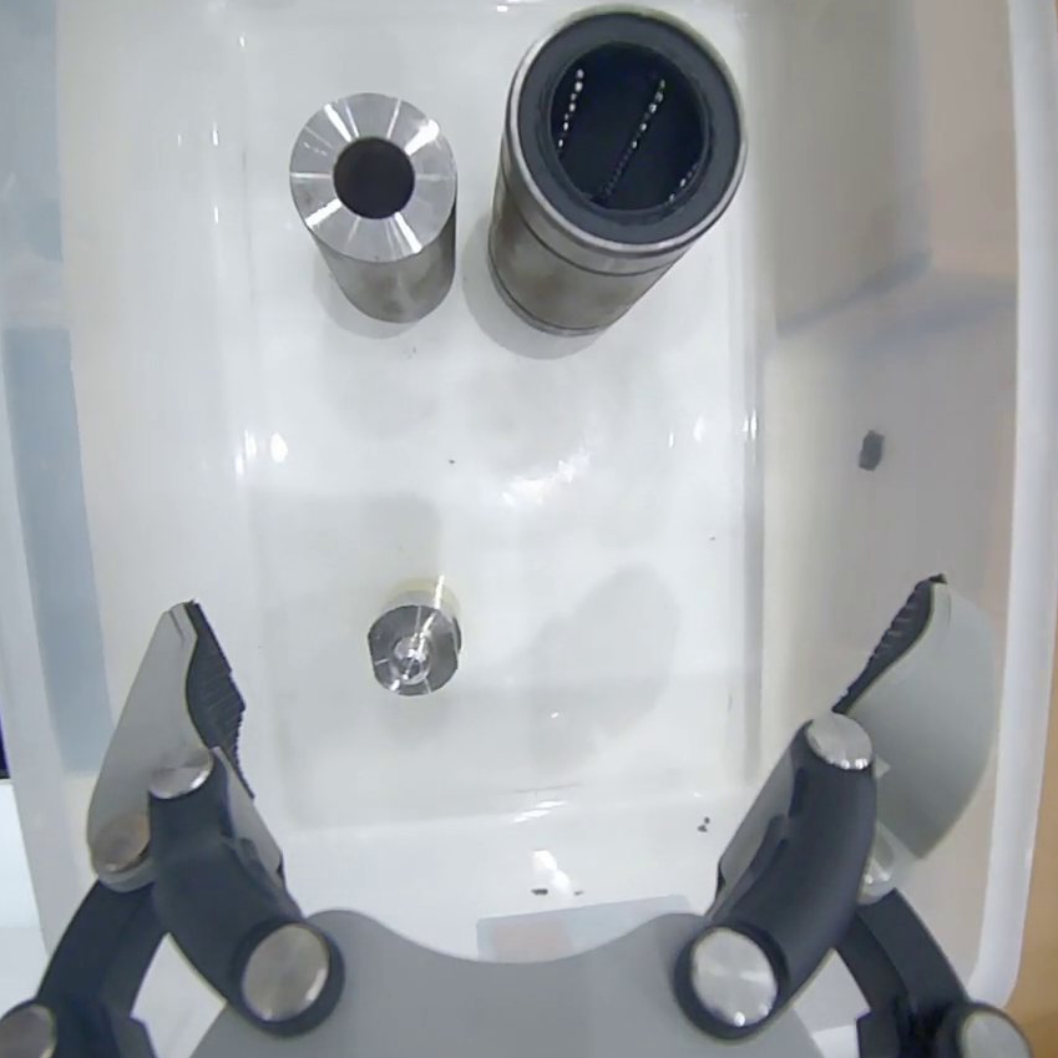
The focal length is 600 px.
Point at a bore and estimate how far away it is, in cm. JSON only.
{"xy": [373, 203], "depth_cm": 14.1}
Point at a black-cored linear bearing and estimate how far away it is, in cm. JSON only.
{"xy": [621, 167], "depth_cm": 15.2}
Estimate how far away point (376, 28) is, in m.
0.172
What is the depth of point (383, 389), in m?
0.187
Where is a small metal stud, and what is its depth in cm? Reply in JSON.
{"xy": [414, 649], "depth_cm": 14.8}
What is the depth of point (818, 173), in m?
0.164
